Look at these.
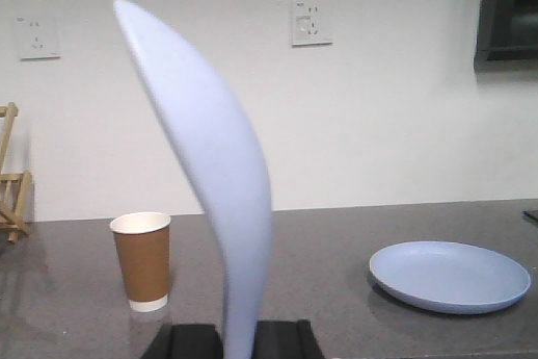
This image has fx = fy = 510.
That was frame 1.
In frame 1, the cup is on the left.
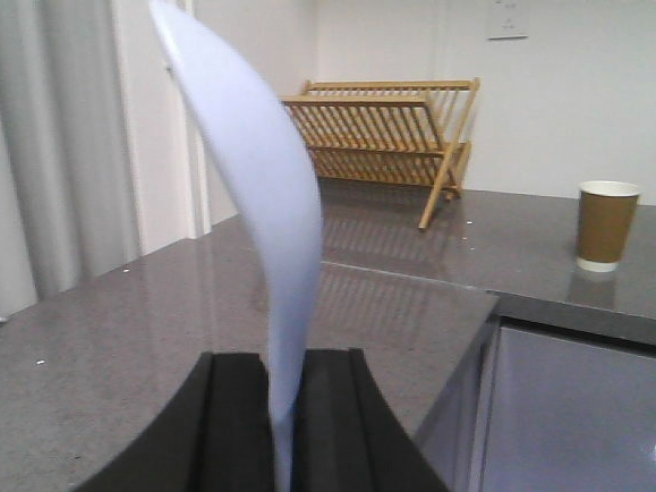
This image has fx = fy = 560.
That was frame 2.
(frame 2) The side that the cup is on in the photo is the right.
